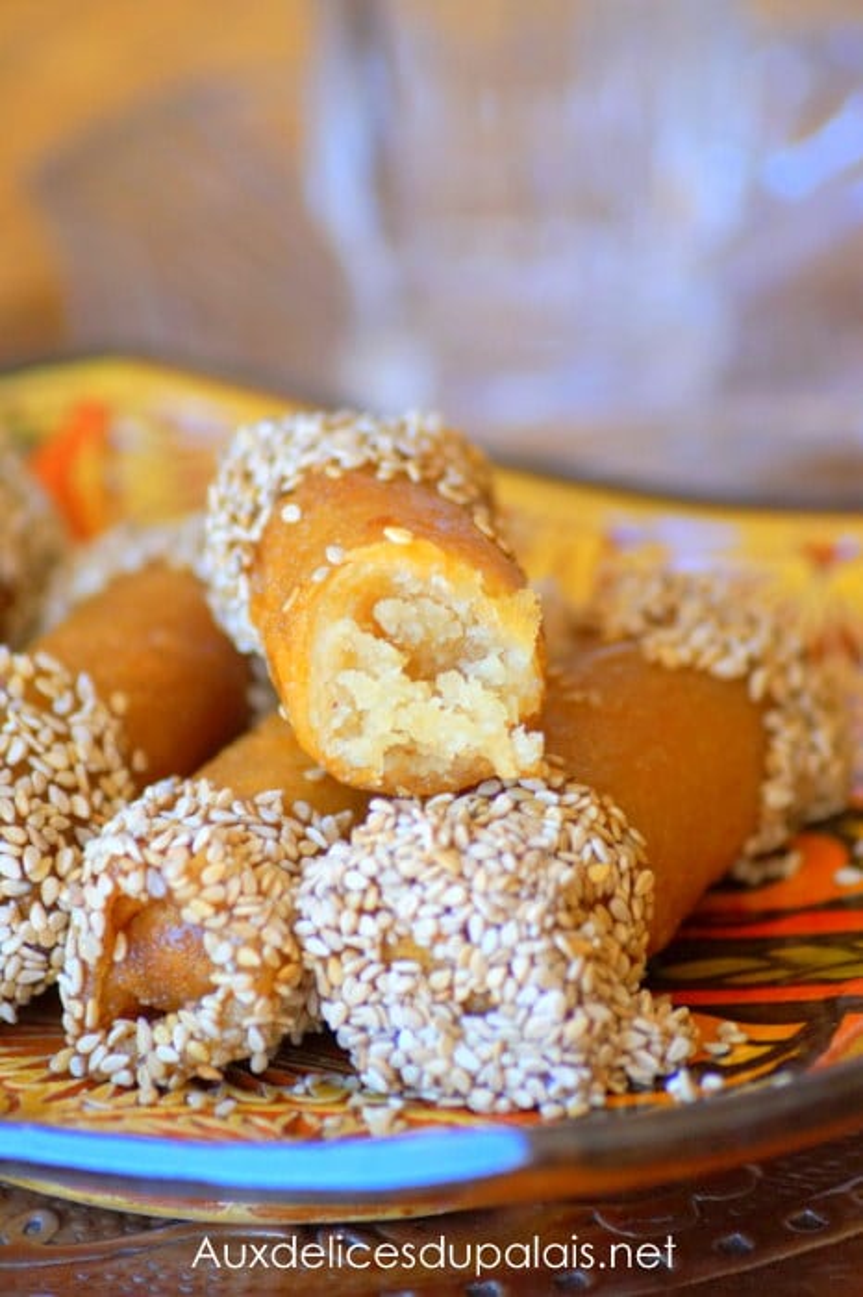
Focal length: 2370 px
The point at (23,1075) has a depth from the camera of 0.190 m.
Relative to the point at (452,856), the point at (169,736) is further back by 0.033 m.
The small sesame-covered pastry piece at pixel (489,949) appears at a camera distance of 0.181 m.
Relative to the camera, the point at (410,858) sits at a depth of 0.185 m.
